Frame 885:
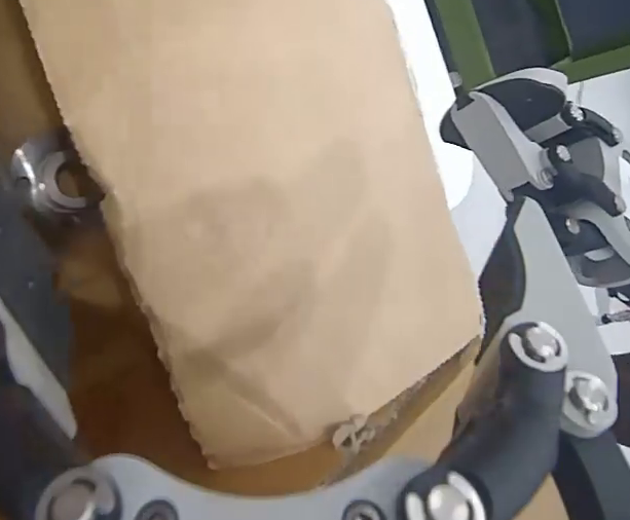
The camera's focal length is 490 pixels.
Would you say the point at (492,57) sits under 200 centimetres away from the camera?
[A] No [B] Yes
[B]
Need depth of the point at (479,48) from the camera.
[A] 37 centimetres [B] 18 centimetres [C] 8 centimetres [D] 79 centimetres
[D]
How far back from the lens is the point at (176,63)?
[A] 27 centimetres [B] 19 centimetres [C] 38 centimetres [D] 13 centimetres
[D]
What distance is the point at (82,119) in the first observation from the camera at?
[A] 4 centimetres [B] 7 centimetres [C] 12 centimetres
[C]
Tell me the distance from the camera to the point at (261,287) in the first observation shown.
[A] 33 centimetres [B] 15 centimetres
[B]
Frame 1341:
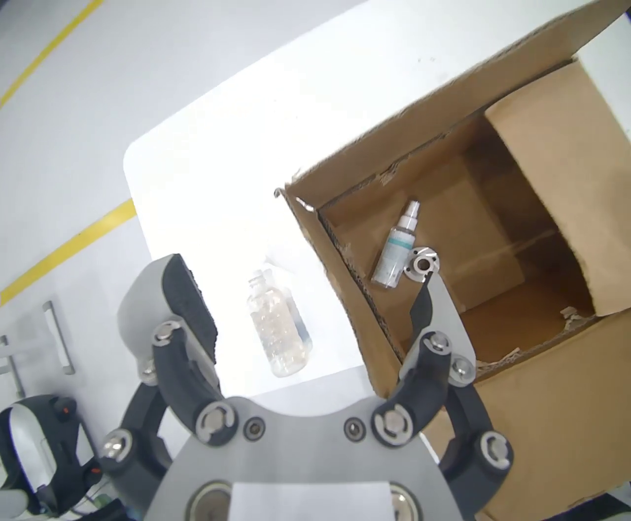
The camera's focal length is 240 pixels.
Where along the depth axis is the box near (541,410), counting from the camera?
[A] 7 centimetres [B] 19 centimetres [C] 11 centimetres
[B]
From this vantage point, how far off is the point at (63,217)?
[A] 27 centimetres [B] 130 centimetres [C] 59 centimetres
[B]
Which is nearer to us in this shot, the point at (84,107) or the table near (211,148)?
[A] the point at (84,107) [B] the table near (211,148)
[B]
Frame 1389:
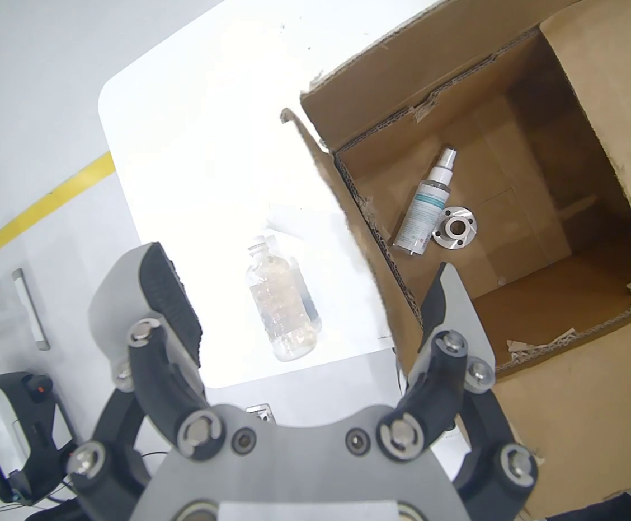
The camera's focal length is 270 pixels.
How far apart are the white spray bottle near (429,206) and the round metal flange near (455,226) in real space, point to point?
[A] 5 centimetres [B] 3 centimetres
[A]
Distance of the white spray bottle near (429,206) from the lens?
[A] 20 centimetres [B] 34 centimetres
[B]
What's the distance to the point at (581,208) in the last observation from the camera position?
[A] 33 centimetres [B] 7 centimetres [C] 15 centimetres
[A]
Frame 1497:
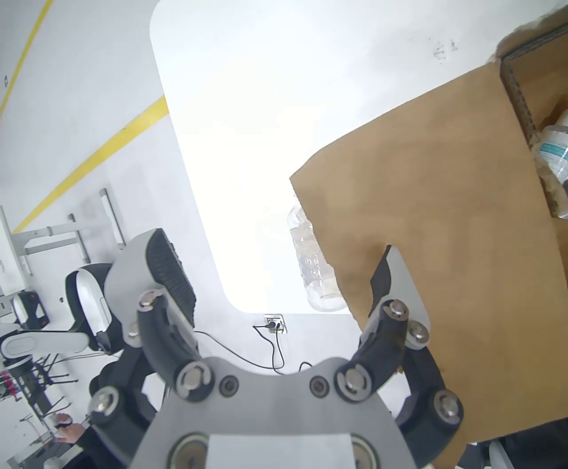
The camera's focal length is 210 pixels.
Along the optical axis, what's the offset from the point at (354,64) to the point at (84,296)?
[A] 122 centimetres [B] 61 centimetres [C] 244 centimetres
[A]
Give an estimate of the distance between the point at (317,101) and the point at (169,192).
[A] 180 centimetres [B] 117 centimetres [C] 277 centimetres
[B]
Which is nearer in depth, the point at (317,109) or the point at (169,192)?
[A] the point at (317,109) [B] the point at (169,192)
[A]
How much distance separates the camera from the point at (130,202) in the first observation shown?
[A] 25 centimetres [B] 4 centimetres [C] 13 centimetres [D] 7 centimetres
[C]
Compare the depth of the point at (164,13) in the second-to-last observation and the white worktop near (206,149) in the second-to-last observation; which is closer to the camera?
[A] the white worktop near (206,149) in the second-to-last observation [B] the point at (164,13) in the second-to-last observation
[A]
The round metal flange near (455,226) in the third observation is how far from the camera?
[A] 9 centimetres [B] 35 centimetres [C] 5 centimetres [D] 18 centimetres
[B]
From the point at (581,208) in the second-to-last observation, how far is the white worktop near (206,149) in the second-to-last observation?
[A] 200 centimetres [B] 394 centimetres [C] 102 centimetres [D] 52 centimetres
[D]
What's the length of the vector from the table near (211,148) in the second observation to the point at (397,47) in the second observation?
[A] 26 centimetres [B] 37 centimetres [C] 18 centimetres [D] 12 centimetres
[B]
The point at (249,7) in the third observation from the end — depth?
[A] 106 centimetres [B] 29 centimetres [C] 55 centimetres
[A]
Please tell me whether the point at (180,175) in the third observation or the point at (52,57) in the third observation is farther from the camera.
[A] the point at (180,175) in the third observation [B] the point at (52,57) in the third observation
[B]
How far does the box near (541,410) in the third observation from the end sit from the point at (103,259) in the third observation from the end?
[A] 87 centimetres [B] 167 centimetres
[B]
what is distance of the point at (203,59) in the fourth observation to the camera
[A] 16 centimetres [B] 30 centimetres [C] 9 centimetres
[B]
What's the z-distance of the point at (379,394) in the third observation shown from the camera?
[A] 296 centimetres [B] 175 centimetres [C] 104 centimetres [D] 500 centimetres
[C]
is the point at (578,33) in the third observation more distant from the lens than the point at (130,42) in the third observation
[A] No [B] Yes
[A]
